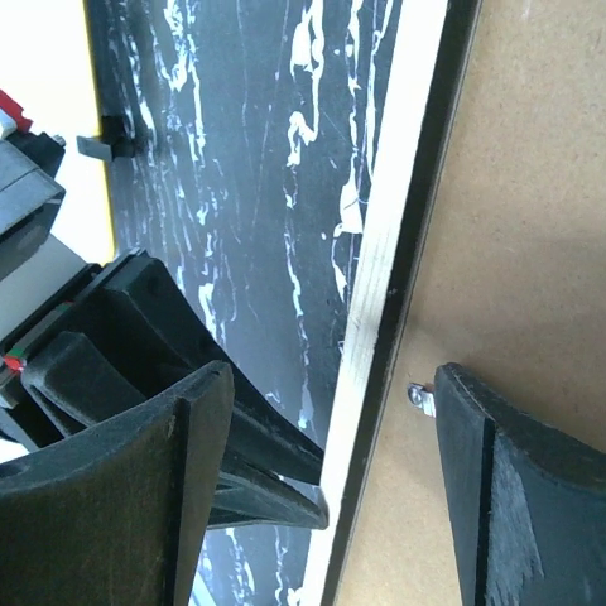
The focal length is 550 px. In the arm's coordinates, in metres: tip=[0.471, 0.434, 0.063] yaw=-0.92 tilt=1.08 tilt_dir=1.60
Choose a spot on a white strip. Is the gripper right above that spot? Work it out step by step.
White strip: pixel (415, 49)
Going straight down, the gripper lands at: (414, 349)
Error right in the picture ≈ 0.009 m
Error up in the picture ≈ 0.080 m
Picture right, in the arm's axes = (cos(yaw), sin(yaw)) = (cos(-0.92), sin(-0.92)) = (0.606, -0.796)
Picture up, in the arm's axes = (-sin(yaw), cos(yaw)) = (0.796, 0.606)
Move = error right × picture right + error up × picture up = 0.009 × (0.606, -0.796) + 0.080 × (0.796, 0.606) = (0.069, 0.041) m
Target = tip + move = (0.471, 0.434) + (0.069, 0.041) = (0.540, 0.475) m
Length of the move = √(0.069² + 0.041²) = 0.080 m
Lined up (within 0.02 m)? 0.080 ≥ 0.02, so no
